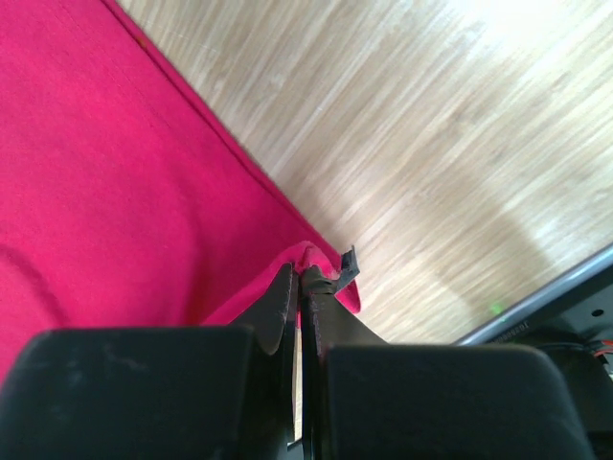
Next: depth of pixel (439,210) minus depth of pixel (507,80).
3.9 cm.
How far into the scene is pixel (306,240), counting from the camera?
21.2 cm.
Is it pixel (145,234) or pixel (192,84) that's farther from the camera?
Pixel (145,234).
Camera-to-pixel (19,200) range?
20.8 cm.
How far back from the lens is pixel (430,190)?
19.1 cm.
